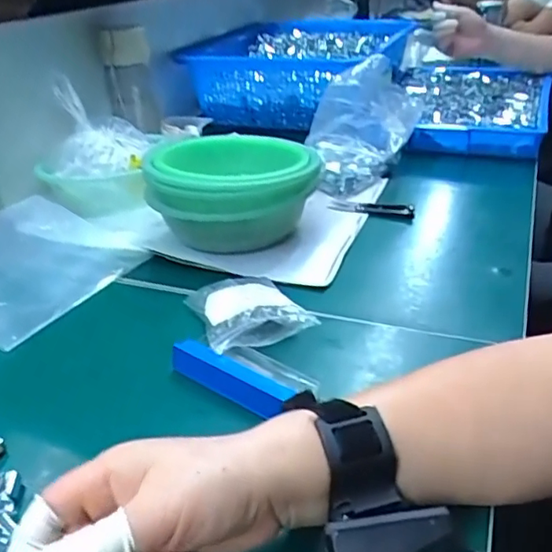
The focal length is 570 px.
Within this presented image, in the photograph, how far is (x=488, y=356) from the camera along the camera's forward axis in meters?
0.335

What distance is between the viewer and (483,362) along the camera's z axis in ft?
1.086

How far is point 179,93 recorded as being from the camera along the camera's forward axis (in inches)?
37.24

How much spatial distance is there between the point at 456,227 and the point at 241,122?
1.610ft

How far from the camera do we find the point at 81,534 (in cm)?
24.2

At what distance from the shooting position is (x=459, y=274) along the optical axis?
0.556 meters

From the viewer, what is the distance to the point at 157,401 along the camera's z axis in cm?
43.4

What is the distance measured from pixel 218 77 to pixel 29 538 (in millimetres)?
820

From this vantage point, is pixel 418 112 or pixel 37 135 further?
pixel 418 112

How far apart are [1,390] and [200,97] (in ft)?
2.174

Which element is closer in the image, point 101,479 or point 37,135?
point 101,479

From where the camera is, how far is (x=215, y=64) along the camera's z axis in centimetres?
92.0

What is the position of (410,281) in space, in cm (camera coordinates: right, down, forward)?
(13.0, 0.5, 55.0)

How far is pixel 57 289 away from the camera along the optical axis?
550 millimetres

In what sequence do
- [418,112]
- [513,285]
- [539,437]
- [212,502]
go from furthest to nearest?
[418,112] > [513,285] > [539,437] > [212,502]

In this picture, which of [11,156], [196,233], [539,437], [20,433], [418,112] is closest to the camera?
[539,437]

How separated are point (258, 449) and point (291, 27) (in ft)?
3.479

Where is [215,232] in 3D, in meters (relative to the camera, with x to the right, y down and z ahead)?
(-0.062, -0.045, 0.584)

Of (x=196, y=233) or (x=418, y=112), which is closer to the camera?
(x=196, y=233)

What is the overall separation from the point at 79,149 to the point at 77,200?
6.1cm

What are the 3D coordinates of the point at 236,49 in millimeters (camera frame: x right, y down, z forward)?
(-80, -457, 1141)

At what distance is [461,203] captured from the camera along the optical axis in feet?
2.243

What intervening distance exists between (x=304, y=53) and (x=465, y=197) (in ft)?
1.976
